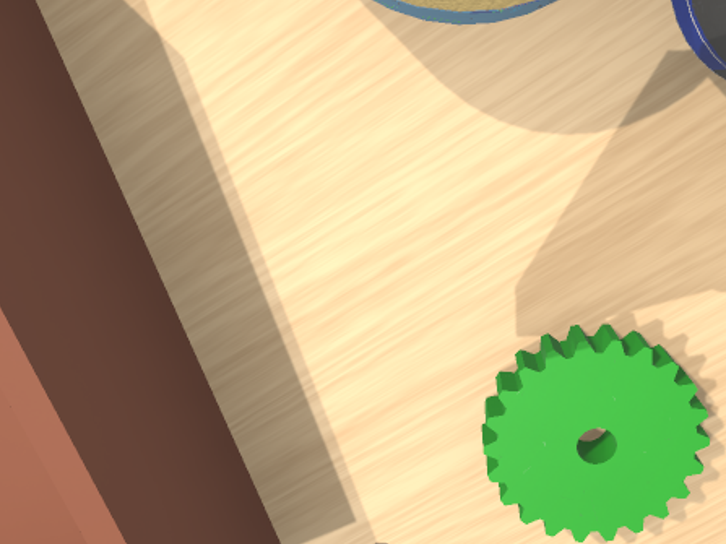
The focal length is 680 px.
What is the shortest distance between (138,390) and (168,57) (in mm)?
73

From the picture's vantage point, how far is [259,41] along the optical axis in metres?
0.157

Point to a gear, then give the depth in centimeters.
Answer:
(603, 465), 16.0 centimeters

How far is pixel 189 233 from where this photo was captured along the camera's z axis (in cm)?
17.1

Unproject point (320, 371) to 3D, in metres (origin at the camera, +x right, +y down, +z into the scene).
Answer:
(-0.010, 0.025, 0.176)

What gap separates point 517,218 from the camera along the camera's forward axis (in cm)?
15.9

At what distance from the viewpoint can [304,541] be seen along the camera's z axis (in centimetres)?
19.0

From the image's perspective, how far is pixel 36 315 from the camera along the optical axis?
130 millimetres

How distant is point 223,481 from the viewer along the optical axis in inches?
6.78

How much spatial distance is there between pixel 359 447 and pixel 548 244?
0.073 metres

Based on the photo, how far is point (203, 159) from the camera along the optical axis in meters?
0.166

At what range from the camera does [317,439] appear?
0.181 m

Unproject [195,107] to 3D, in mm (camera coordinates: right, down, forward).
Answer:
(-37, -37, 163)
